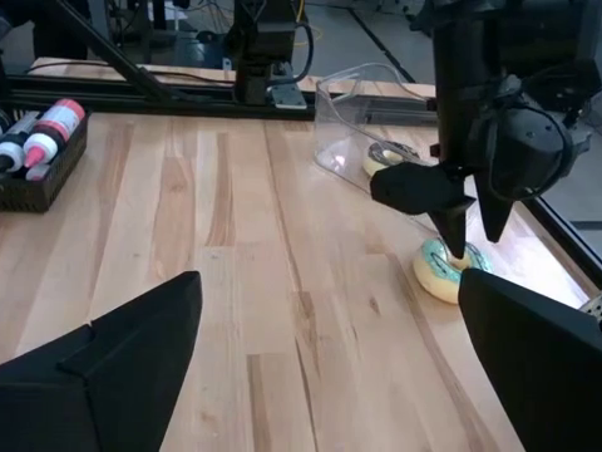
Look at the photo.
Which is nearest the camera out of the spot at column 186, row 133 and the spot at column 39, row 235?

spot at column 39, row 235

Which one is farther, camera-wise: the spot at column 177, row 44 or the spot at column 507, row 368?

spot at column 177, row 44

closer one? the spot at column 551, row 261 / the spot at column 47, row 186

spot at column 47, row 186

